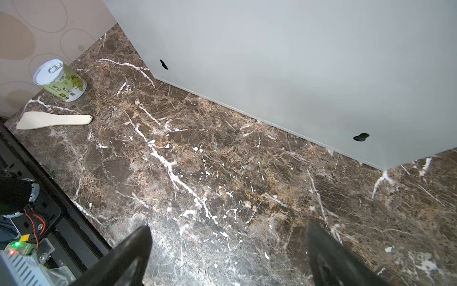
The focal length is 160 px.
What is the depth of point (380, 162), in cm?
26.2
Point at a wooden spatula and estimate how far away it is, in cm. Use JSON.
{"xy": [40, 122], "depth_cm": 40.6}
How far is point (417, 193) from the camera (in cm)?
26.1
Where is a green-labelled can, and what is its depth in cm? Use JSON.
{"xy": [54, 76], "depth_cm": 37.5}
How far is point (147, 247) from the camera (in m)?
0.09
